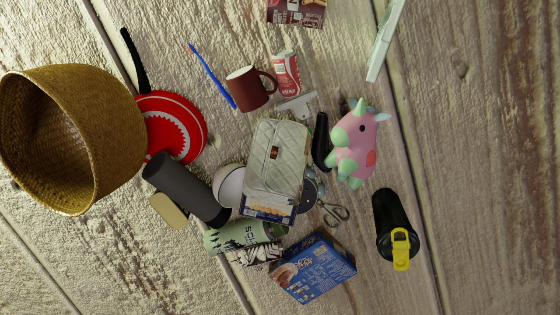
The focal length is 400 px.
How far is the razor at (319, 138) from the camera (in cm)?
97.2
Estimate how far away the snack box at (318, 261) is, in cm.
114.6
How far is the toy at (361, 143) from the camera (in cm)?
93.9
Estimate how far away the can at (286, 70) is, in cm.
89.1
